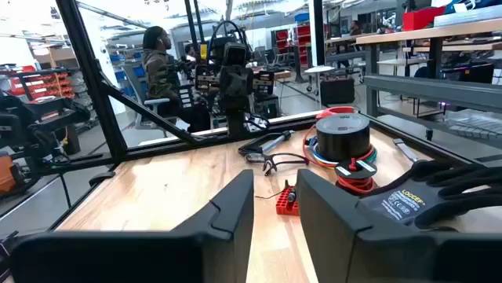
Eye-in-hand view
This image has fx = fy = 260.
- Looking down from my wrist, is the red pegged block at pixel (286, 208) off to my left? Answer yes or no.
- no
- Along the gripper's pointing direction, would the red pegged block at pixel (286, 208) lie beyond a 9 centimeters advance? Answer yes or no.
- yes
